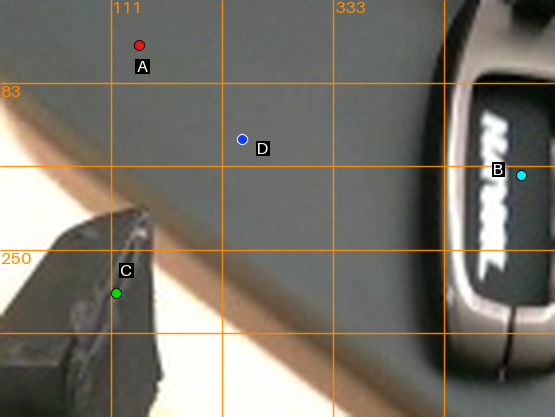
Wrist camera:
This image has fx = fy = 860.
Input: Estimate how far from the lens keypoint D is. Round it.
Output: The depth is 21 cm.
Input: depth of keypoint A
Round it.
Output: Roughly 21 cm.
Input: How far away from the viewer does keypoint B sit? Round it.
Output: It's 19 cm away.
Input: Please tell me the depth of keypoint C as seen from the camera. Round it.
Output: That's 8 cm.
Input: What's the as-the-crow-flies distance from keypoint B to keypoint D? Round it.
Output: The distance is about 7 cm.
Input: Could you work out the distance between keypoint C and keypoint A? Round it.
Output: Approximately 14 cm.
